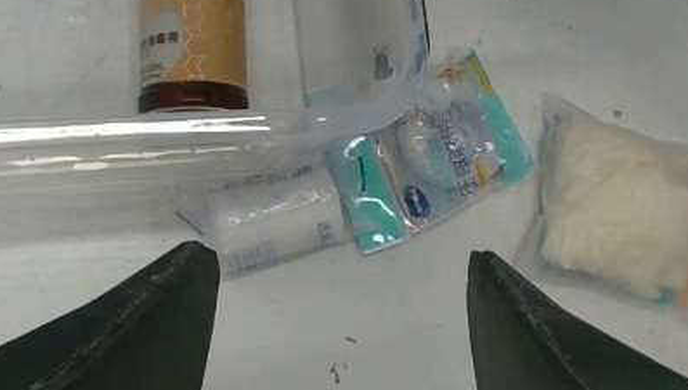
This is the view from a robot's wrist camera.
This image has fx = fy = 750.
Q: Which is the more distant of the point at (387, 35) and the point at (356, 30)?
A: The point at (356, 30).
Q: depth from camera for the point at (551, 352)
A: 90 mm.
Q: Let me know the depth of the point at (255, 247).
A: 308 mm.
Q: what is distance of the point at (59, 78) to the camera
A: 321 mm.
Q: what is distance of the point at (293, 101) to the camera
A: 347 mm.
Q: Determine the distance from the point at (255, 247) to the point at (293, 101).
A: 76 mm.
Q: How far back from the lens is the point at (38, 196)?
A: 314 mm.
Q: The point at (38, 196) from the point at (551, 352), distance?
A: 271 mm.
